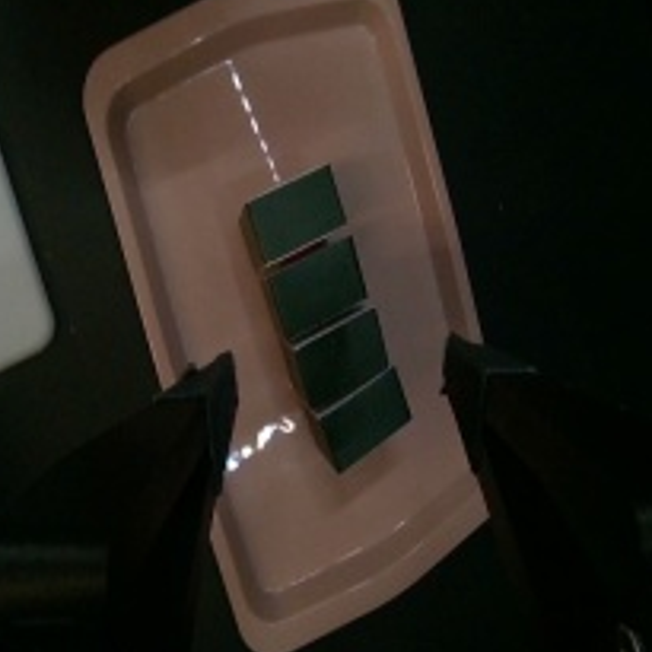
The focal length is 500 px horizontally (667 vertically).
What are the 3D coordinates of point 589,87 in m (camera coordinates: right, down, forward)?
(0.156, -0.106, 0.292)

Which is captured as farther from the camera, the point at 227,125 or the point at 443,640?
the point at 443,640

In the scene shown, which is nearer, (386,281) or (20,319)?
(20,319)

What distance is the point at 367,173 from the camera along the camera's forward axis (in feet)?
0.839

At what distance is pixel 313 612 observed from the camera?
24.3 cm

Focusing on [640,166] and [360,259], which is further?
[640,166]

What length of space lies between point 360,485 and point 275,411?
2.10 inches

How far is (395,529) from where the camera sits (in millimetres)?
261

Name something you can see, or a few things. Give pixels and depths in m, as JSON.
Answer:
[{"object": "sushi roll", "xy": [322, 319], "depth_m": 0.220}]

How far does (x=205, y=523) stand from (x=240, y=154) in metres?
0.158

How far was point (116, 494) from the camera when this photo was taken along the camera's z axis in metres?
0.079

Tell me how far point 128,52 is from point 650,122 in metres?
0.301

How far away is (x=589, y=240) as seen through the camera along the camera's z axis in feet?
0.961

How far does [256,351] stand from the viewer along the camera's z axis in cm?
24.2

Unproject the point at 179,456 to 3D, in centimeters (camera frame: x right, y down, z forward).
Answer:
(-2.9, 1.9, 9.7)

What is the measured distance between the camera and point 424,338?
0.869 ft

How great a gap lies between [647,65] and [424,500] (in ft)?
0.793

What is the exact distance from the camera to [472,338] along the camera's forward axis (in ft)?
0.866
